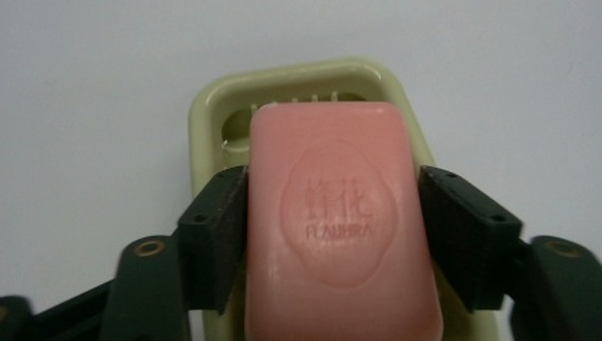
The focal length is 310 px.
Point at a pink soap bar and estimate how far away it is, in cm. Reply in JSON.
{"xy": [341, 280], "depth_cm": 7.0}
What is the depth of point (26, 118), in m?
0.151
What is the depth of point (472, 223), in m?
0.069
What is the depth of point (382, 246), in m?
0.073
